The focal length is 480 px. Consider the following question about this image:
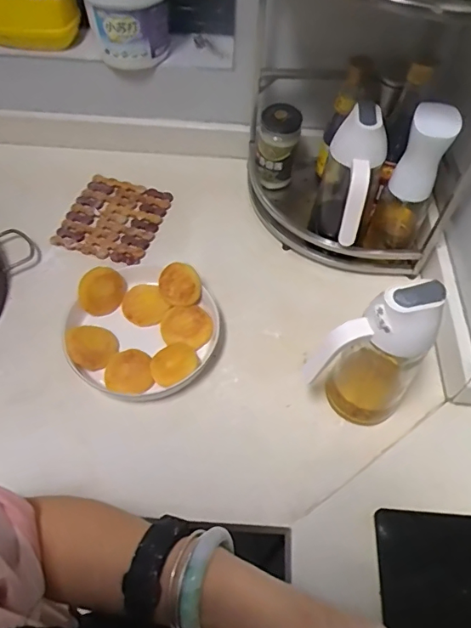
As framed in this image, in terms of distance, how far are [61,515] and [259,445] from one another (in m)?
0.247

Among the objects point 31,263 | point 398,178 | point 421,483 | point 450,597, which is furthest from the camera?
point 31,263

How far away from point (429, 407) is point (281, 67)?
50.4 centimetres

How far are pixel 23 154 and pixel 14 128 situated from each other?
0.058 m

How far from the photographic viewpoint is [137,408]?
551mm

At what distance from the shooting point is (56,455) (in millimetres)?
511

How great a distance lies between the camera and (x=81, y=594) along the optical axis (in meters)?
0.342

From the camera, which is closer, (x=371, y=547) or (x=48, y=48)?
(x=371, y=547)

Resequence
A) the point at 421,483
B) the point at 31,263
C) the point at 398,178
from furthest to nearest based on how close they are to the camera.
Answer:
the point at 31,263
the point at 398,178
the point at 421,483

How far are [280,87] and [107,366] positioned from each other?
0.473 meters

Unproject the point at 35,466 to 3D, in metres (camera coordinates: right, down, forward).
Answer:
(-0.211, 0.161, 0.504)

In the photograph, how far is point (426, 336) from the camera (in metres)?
0.434

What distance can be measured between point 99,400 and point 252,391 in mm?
180

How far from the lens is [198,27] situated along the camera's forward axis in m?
0.749

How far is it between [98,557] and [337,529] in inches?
10.45

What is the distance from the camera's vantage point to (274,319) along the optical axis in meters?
0.637

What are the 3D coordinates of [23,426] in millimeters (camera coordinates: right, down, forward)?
(-237, 125, 534)

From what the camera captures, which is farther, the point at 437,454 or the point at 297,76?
the point at 297,76

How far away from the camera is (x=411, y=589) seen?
1.550ft

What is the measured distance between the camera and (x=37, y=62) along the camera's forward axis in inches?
28.28

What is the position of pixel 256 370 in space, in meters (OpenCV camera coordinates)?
(0.026, 0.070, 0.599)

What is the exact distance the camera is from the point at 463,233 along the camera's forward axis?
0.632 metres

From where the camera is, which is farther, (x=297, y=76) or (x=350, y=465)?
(x=297, y=76)
